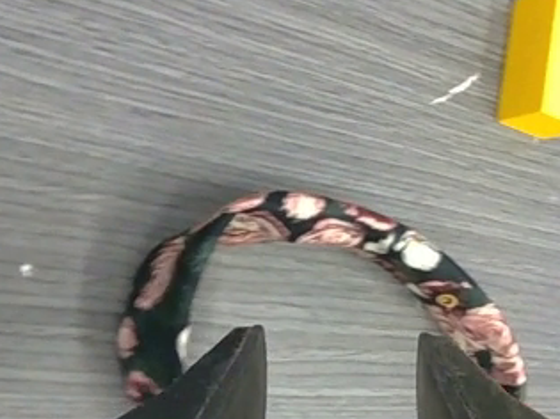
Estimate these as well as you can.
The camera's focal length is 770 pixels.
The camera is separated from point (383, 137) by 263 mm.
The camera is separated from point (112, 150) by 223 mm.
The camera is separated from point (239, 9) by 242 mm.
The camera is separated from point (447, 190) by 274 mm.
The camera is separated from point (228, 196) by 237 mm.
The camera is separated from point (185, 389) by 109 mm.
